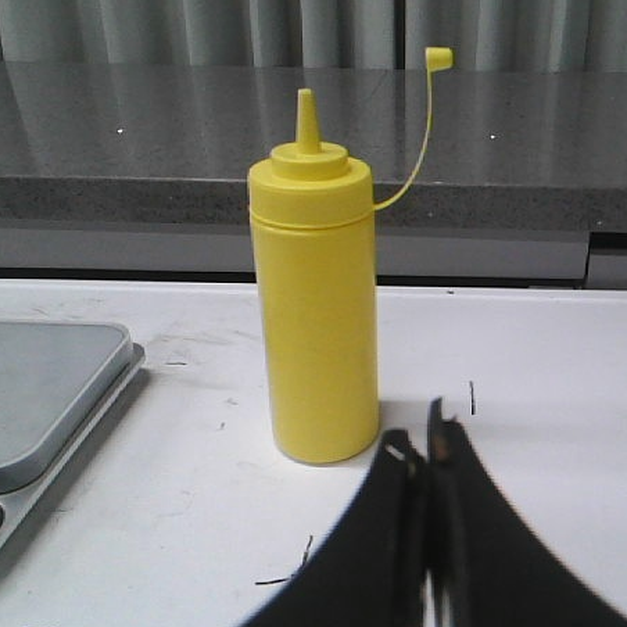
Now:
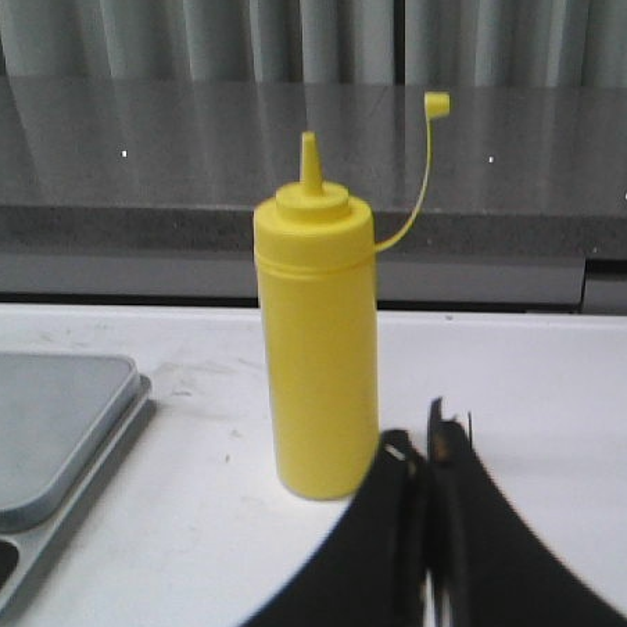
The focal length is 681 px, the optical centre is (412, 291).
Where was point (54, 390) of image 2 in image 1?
[45, 355]
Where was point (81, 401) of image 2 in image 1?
[71, 366]
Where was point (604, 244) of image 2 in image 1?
[608, 217]
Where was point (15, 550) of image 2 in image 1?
[1, 510]
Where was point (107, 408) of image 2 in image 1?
[98, 373]
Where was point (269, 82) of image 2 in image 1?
[268, 67]
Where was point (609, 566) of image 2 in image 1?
[616, 531]
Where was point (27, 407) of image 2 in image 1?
[16, 371]
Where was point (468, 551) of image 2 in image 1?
on the gripper
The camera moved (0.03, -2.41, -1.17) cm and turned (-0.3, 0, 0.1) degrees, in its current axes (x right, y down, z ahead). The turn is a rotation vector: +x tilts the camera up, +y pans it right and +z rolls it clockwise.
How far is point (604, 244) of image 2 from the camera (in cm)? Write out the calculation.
In image 1: (608, 217)
Lens distortion: small
With the camera's turn undone = (608, 217) rotated by (0.3, 0, -0.1) degrees = (608, 213)
Shift in y = 213 - 244 = -31 px
Pixels from centre = 213 - 291 = -78 px
Depth = (focal length × move down - pixels from centre × move ahead) / shift = (681 × (-2.41) - (-78) × (-1.17)) / (-31) = (-1641.21 - 91.26) / (-31) = -1732.47 / (-31) = 55.9 cm
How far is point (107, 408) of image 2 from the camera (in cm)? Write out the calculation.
In image 1: (98, 373)
Lens distortion: small
With the camera's turn undone = (98, 373) rotated by (0.3, 0, -0.1) degrees = (98, 370)
Shift in y = 370 - 408 = -38 px
Pixels from centre = 370 - 291 = 79 px
Depth = (focal length × move down - pixels from centre × move ahead) / shift = (681 × (-2.41) - 79 × (-1.17)) / (-38) = (-1641.21 - (-92.43)) / (-38) = -1548.78 / (-38) = 40.8 cm
